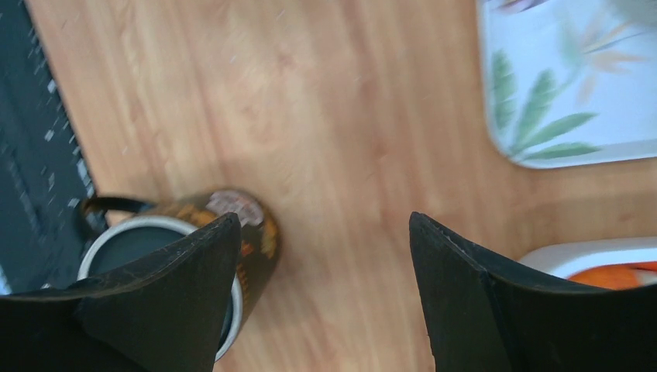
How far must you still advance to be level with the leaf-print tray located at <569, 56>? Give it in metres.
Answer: 0.159 m forward.
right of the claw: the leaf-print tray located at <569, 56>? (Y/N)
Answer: Y
